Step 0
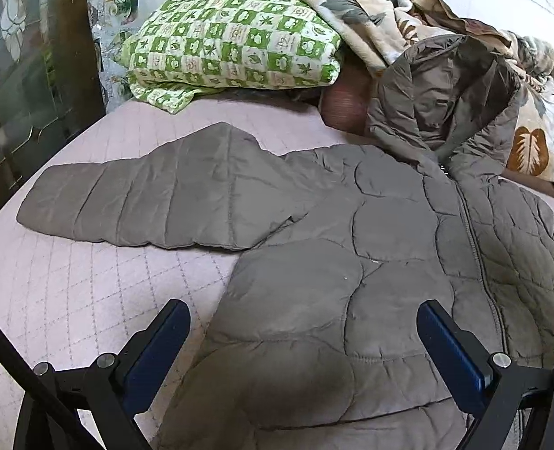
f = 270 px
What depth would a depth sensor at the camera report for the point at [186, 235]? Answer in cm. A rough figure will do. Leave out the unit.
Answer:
25
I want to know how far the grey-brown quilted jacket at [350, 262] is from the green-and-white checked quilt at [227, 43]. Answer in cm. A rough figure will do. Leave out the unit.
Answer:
44
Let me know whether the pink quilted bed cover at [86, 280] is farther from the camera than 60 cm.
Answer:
No
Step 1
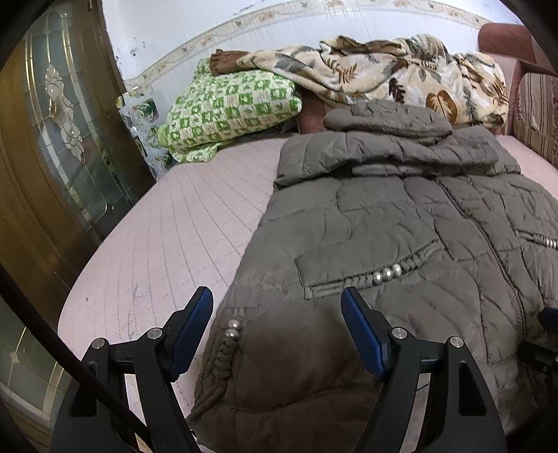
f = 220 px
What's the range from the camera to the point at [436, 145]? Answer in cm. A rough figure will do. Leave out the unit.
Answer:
27
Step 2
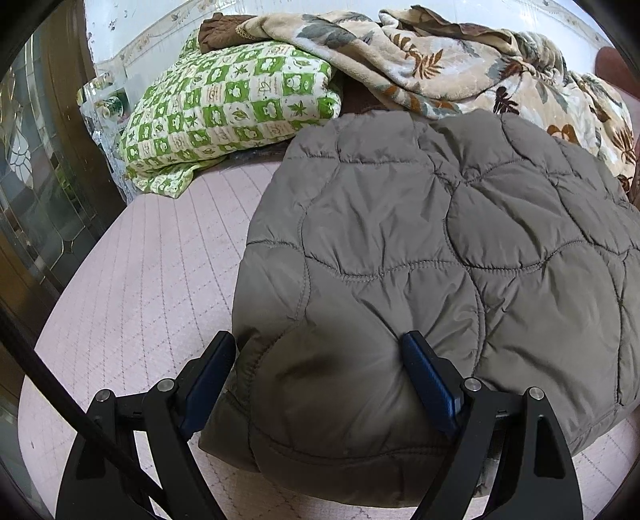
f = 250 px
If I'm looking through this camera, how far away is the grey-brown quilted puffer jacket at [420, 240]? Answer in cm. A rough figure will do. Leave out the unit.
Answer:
13
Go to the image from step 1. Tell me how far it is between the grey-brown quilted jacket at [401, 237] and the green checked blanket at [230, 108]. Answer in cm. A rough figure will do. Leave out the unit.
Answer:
58
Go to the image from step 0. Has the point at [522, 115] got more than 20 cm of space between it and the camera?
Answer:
Yes
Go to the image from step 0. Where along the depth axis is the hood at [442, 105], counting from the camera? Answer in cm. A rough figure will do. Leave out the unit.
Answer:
37
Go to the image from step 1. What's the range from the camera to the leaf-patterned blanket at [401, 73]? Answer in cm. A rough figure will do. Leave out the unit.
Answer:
44
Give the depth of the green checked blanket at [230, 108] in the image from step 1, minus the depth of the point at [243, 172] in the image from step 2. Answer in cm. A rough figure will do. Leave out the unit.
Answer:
13
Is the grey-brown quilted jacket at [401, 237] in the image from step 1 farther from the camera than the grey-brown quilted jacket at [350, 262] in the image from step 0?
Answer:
No
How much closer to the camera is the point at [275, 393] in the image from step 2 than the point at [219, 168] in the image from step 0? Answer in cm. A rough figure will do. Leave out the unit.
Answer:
19
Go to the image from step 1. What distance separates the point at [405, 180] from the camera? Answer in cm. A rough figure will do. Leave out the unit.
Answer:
26
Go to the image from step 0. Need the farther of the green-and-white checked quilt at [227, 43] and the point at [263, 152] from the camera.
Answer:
green-and-white checked quilt at [227, 43]
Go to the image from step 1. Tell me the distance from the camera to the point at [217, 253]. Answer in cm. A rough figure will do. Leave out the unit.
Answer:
28
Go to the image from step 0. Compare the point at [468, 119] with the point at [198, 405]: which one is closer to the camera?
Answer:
point at [198, 405]
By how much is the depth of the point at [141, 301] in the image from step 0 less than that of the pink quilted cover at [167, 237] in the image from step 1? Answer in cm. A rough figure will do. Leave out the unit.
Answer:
13
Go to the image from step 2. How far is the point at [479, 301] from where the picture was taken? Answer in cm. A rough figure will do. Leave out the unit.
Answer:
10
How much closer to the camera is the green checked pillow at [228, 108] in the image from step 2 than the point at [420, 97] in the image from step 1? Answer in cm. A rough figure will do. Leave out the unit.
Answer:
14
